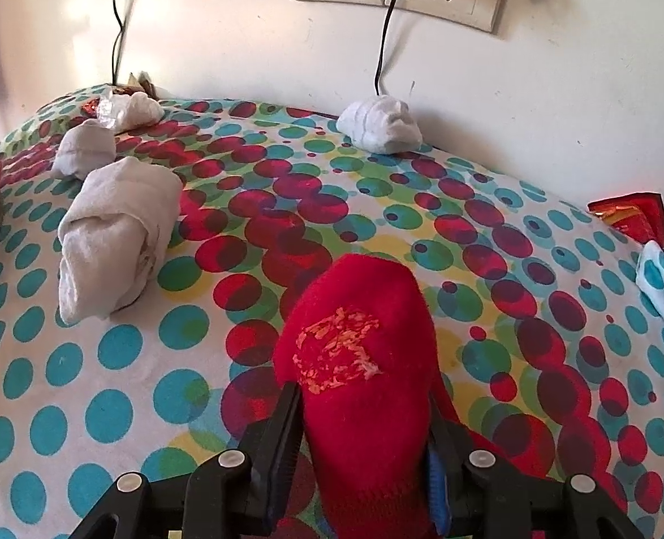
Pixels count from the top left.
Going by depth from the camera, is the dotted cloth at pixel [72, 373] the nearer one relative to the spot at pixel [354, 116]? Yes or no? Yes.
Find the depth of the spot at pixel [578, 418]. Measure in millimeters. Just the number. 122
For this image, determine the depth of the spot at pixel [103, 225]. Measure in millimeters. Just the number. 132
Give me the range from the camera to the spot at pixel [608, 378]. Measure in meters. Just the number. 0.136
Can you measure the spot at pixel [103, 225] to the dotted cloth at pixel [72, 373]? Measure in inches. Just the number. 2.8
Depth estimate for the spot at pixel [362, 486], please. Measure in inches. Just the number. 3.0
